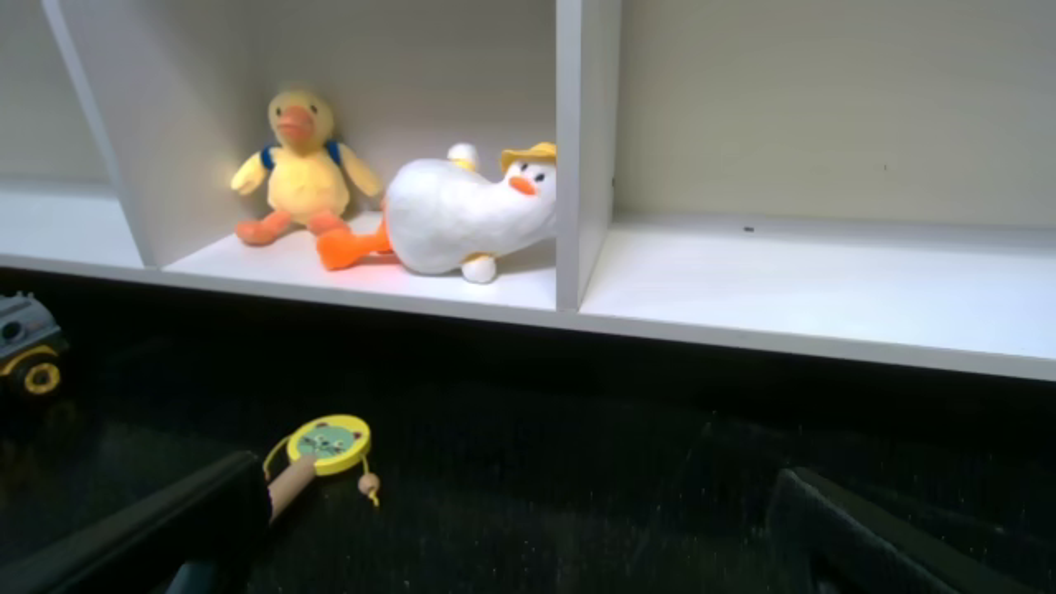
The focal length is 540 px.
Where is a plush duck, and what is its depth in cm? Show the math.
Location: (459, 221)
Endpoints: (436, 160), (436, 273)
Size in pixels = 273 - 160 = 113 px
Real size ≈ 7.4 cm
Distance from the camera = focal length · real size / size in pixels = 540 · 7.4 / 113 = 35.4 cm
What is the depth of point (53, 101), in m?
0.61
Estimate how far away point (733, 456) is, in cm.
33.4
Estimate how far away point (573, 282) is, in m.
0.32
